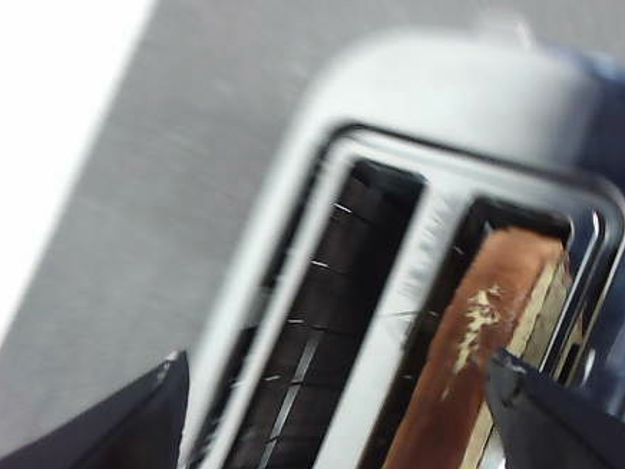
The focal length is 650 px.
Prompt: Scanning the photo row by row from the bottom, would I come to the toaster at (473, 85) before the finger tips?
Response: No.

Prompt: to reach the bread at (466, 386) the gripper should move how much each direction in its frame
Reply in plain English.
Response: About 3.3 centimeters to the right, 2.3 centimeters down and 3.0 centimeters forward.

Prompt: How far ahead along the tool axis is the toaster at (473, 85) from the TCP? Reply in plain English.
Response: About 13.2 centimeters, forward only.

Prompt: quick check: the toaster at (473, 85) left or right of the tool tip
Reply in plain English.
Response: Pretty sure it's right.

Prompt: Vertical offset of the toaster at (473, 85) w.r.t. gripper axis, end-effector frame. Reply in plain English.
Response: Target offset 4.1 centimeters up.

